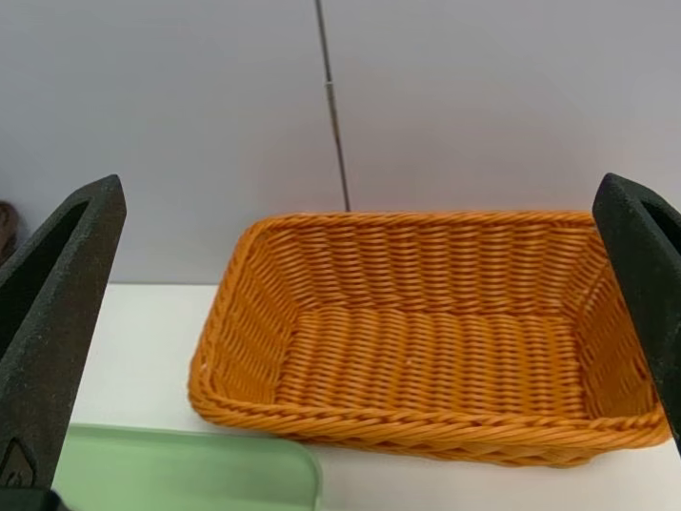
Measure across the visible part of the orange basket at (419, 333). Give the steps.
Actual span: about 18.1 cm
Opposite edges: (429, 214), (429, 457)
Span in the image = 457 - 214 = 243 px
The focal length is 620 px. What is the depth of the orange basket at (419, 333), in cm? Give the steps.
Depth = focal length * actual span / span in the image = 620 * 18.1 / 243 = 46.2 cm
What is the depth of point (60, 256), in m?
0.094
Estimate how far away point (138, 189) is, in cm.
54.2
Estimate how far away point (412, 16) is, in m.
0.405
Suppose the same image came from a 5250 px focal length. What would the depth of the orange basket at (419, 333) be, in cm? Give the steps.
Depth = focal length * actual span / span in the image = 5250 * 18.1 / 243 = 391.0 cm
